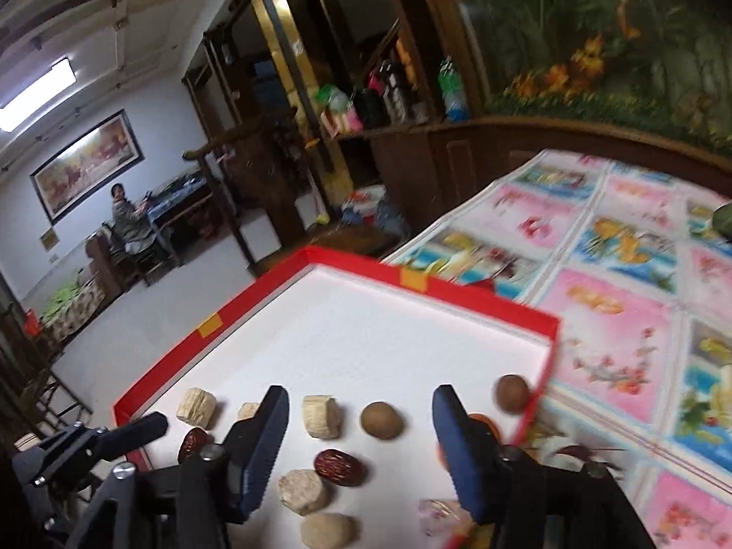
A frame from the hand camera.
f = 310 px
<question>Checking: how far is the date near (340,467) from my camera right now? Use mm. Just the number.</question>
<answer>151</answer>
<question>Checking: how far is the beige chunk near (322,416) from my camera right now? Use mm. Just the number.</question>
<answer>168</answer>
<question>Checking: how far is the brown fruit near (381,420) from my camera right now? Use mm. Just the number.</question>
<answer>166</answer>
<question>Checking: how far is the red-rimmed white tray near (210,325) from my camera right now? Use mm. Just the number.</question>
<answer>266</answer>
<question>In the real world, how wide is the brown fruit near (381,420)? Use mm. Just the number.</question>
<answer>27</answer>
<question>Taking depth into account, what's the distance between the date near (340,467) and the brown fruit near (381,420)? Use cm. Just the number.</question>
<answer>3.5</answer>
